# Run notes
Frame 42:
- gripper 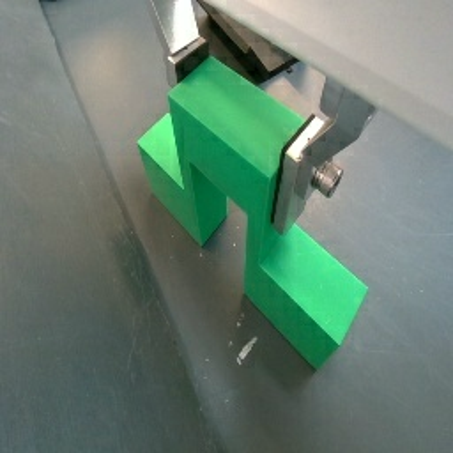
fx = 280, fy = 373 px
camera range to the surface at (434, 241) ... 204mm
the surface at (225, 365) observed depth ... 176mm
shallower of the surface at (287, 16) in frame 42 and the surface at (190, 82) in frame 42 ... The surface at (287, 16) in frame 42
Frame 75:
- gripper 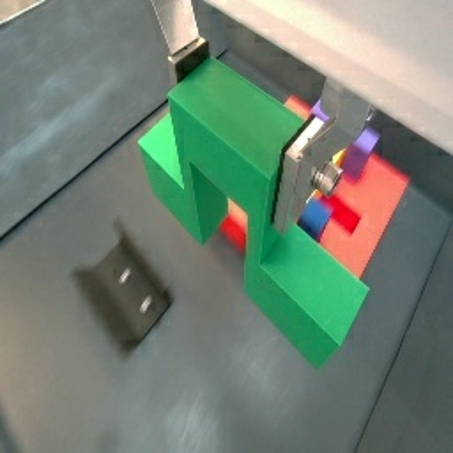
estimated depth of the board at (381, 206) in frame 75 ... 422mm
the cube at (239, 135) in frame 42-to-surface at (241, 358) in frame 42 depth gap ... 55mm
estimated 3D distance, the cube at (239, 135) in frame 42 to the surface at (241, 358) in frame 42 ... 109mm
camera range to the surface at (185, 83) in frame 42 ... 139mm
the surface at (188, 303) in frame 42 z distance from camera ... 194mm
